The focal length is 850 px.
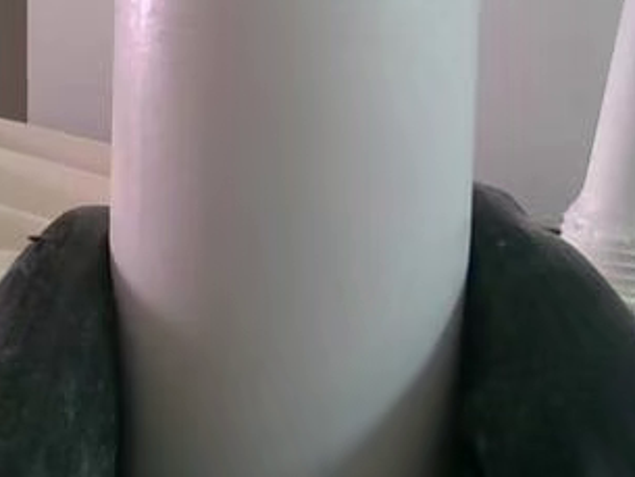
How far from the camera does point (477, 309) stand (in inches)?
2.84

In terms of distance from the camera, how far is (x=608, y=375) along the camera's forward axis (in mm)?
64

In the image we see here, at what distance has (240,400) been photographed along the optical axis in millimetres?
67

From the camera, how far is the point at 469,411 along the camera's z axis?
0.07 m

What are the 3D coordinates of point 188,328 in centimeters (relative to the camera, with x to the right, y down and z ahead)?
(-1.0, 0.7, 6.8)

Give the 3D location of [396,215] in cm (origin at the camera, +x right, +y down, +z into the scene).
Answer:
(0.6, -0.2, 6.8)

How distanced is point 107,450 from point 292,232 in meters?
0.02

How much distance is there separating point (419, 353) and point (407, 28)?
0.084ft

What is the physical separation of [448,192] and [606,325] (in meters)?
0.01

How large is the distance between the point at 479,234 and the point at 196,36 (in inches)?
1.19

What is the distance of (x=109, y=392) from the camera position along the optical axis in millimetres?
69

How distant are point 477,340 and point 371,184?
0.051 feet

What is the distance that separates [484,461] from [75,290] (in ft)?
0.11

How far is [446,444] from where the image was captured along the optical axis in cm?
7.3

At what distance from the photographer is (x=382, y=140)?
66 millimetres

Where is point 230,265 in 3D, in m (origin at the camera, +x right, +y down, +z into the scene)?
(-0.007, 0.002, 0.066)

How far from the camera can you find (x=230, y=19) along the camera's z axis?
6.4cm

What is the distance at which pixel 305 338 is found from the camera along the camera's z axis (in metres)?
0.07
